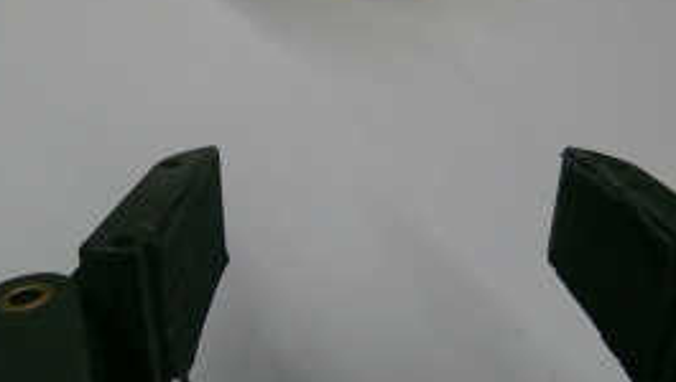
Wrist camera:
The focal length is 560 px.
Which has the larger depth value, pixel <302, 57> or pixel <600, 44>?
pixel <600, 44>

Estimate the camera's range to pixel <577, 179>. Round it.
about 9 cm

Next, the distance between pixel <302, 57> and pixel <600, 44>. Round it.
about 16 cm

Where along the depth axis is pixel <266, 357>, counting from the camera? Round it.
about 14 cm

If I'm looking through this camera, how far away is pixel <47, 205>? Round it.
about 16 cm

